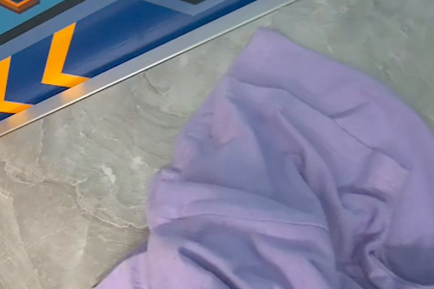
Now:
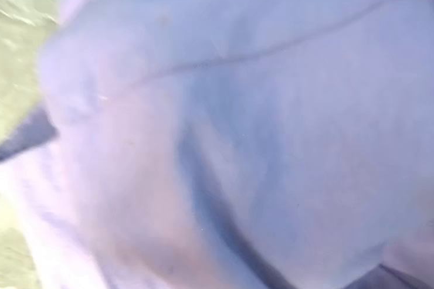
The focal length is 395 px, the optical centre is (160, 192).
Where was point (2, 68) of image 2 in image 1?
[95, 253]
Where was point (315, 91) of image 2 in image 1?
out of view
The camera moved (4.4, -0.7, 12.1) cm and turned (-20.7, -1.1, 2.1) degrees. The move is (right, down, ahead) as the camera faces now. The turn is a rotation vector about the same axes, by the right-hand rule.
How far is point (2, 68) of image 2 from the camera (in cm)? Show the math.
In image 1: (95, 253)
Lens distortion: small, but non-square pixels can throw off triangulation
Depth by eye ≈ 24.5 cm
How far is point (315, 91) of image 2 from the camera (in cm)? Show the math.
In image 1: out of view, so can't triangulate
Depth by eye ≈ 10.2 cm
